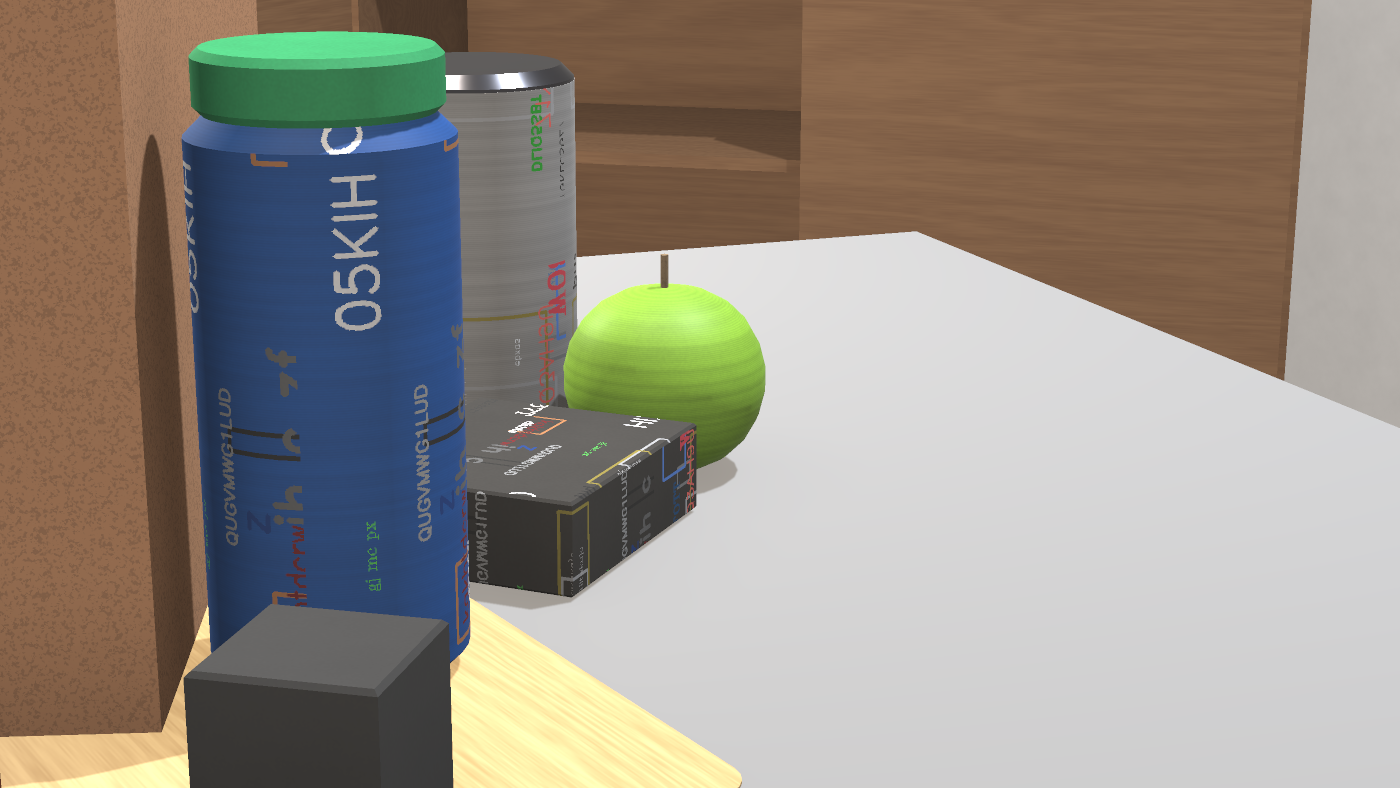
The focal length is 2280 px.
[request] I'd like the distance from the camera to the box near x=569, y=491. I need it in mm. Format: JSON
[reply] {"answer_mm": 601}
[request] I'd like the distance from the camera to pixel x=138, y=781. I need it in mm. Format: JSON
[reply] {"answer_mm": 490}
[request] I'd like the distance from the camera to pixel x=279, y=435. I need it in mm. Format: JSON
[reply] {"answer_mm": 508}
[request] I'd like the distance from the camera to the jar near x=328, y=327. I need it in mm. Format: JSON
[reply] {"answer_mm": 501}
